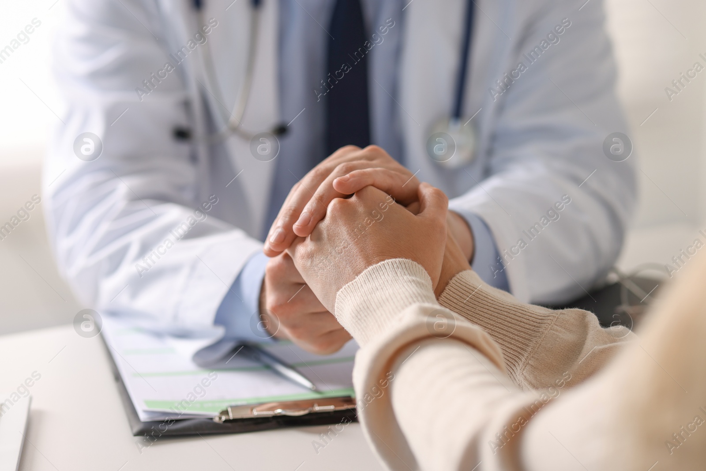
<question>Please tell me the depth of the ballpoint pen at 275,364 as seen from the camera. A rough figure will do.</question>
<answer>approx. 72 centimetres</answer>
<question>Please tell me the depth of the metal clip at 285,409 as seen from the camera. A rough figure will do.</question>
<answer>approx. 63 centimetres</answer>
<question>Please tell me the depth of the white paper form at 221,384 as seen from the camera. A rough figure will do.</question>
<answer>approx. 69 centimetres</answer>
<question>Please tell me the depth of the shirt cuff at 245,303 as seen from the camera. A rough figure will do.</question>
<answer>approx. 78 centimetres</answer>
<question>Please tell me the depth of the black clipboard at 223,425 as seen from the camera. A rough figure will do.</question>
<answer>approx. 62 centimetres</answer>
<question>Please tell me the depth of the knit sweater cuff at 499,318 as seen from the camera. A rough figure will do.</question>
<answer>approx. 59 centimetres</answer>
